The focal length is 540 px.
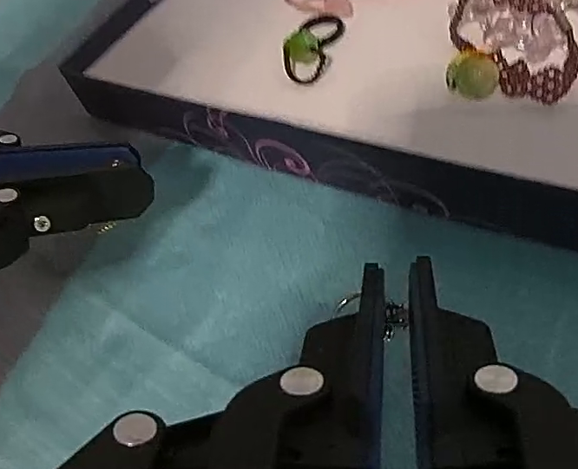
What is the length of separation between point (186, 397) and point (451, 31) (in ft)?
0.562

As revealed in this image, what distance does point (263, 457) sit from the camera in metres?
0.070

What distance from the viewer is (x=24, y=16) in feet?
1.304

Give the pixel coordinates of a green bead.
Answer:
[310,49]

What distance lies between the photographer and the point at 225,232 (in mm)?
192

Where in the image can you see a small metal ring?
[351,299]

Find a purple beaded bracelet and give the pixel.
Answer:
[526,42]

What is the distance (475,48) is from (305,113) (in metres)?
0.074

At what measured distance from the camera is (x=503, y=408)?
0.074 metres

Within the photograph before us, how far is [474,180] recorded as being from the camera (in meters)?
0.136

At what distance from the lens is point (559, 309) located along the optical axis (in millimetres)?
134

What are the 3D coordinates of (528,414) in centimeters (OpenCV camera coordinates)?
(3.4, 2.8, 7.0)

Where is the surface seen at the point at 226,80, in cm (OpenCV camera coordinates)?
(-3.1, -7.1, 24.1)

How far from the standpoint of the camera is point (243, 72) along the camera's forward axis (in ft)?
0.786

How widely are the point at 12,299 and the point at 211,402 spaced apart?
11.2 cm

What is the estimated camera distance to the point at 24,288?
0.694 feet

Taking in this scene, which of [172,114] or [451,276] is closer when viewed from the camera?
[451,276]

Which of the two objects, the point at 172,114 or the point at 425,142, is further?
the point at 172,114

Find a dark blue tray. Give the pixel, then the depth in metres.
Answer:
[475,195], 0.142 metres

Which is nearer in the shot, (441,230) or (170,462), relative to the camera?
(170,462)

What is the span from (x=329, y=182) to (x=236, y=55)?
0.105 metres
